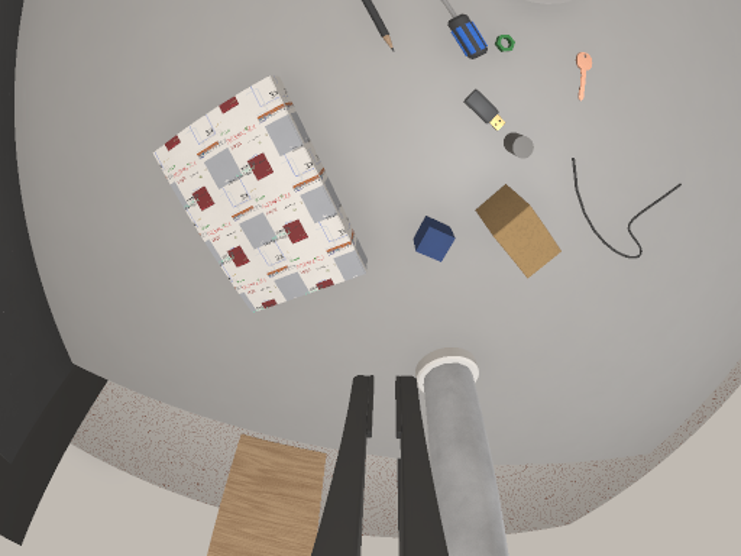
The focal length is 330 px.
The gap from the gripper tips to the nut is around 304 millimetres.
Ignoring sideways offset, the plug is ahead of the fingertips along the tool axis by 233 millimetres.
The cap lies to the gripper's right.
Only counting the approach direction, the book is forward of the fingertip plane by 201 millimetres.
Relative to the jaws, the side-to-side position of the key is 198 millimetres right.
